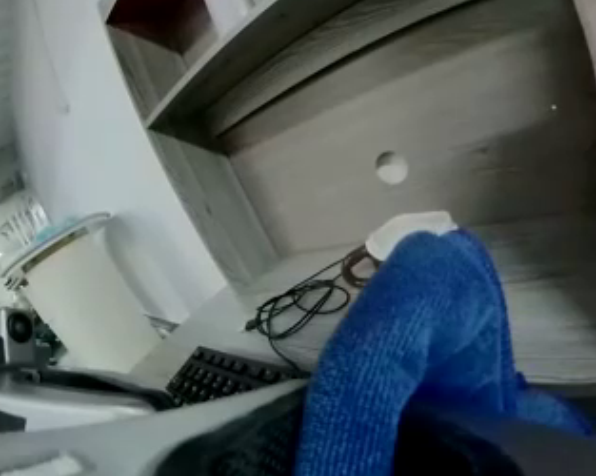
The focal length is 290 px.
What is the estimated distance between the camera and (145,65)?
1.511 feet

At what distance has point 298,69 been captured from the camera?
383 mm

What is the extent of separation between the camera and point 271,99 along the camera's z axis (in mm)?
451

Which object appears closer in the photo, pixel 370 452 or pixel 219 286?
pixel 370 452

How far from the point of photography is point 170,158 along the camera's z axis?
1.594 ft

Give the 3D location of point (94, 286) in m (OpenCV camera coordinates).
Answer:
(-0.748, 0.170, 0.964)

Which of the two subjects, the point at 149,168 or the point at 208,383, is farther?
the point at 149,168

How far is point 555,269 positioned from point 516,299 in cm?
5.7

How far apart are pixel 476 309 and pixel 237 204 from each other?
0.53 m

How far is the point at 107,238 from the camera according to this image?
156.1 cm

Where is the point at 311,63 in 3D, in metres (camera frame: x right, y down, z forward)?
(0.012, -0.243, 0.368)

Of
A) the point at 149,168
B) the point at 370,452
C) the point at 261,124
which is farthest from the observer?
the point at 149,168

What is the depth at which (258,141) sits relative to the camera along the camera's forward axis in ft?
1.68

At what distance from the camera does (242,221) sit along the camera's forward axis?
58.2 cm

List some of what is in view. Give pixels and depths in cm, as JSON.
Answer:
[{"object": "blue cloth", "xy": [397, 383], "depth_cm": 6.9}]

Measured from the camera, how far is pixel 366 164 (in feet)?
1.38

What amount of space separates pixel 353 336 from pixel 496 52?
359mm

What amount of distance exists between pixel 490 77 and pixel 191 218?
498 millimetres
